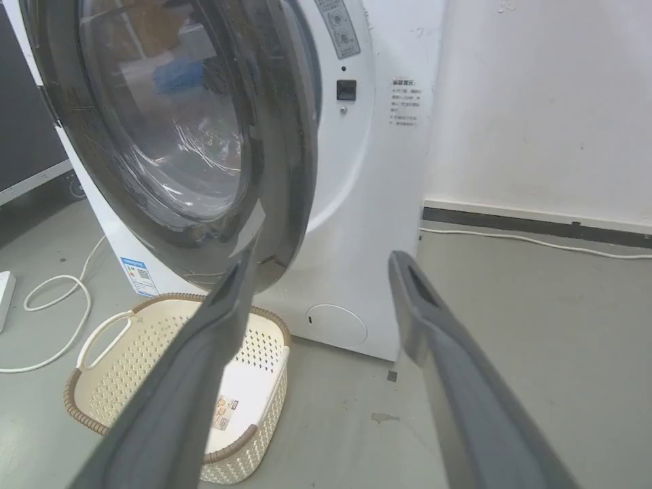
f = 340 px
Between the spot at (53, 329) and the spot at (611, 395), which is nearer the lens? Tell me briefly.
The spot at (611, 395) is closer.
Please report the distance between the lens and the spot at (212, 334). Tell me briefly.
It's 0.092 m away.
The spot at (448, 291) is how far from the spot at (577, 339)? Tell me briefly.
Approximately 0.259 m.
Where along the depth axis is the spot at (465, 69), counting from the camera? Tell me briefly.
It's 0.770 m away.
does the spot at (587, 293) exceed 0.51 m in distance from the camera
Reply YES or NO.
YES
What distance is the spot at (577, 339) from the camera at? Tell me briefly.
Depth: 0.645 m.
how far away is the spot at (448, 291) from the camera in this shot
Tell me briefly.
It's 0.765 m away.
